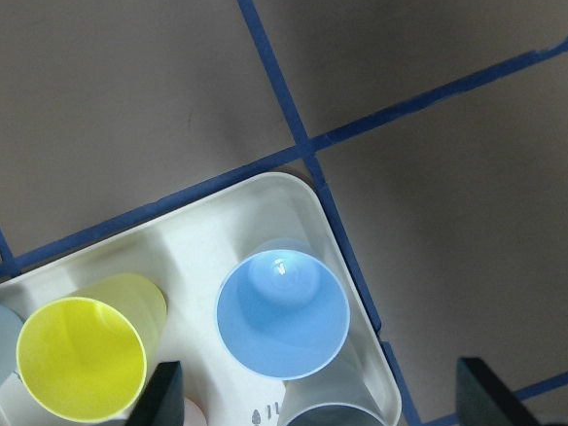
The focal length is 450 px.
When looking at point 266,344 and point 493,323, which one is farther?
point 493,323

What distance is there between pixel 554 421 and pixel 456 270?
0.142 meters

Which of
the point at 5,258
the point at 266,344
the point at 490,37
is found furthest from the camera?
the point at 5,258

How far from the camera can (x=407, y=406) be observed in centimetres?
35.5

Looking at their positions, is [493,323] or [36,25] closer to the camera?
[36,25]

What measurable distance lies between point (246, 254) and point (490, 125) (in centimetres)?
19.9

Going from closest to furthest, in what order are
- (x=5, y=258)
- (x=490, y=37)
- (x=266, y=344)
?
(x=266, y=344) → (x=490, y=37) → (x=5, y=258)

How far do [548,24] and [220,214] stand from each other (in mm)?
266

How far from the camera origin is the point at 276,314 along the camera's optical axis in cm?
32.8

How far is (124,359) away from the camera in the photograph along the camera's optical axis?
12.13 inches

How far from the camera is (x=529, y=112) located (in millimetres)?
321

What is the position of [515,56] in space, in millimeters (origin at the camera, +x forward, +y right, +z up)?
(316, 163, 110)

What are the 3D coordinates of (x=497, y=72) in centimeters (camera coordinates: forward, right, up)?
(31.7, 15.0, 9.9)

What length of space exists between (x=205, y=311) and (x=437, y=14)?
0.891 feet

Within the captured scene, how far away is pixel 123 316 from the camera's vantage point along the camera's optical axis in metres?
0.251

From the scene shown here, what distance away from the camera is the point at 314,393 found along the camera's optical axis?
284 mm

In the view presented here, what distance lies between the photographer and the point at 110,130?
1.066 ft

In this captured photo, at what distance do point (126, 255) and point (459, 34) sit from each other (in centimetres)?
28.6

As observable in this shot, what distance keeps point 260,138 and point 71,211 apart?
150 mm

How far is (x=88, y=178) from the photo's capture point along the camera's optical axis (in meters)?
0.330

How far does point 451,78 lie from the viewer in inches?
12.52

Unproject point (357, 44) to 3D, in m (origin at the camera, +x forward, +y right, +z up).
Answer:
(0.315, 0.051, 0.118)

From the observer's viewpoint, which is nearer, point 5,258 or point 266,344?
point 266,344
